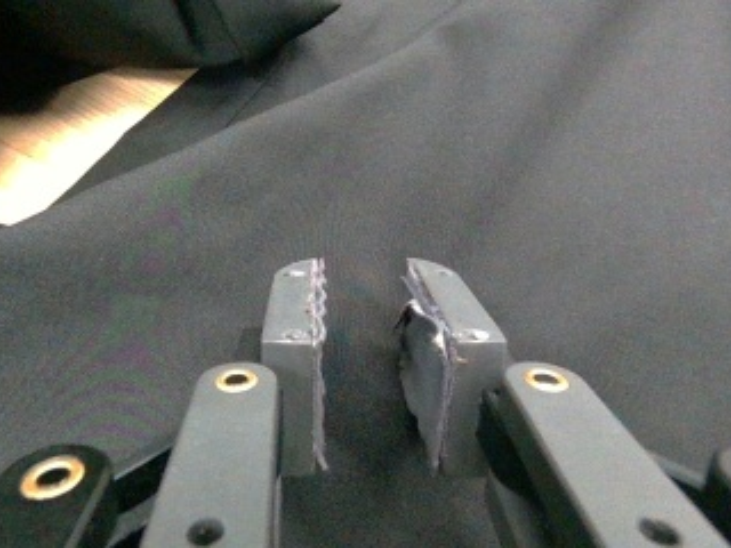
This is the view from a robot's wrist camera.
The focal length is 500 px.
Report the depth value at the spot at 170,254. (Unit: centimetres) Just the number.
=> 14.1
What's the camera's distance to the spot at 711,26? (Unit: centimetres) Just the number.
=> 21.4
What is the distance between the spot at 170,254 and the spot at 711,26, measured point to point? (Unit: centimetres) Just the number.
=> 23.1
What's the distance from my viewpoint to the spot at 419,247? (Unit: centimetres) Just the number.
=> 15.6
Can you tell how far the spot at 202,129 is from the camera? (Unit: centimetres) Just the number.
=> 17.6
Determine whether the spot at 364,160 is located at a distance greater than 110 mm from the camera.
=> yes
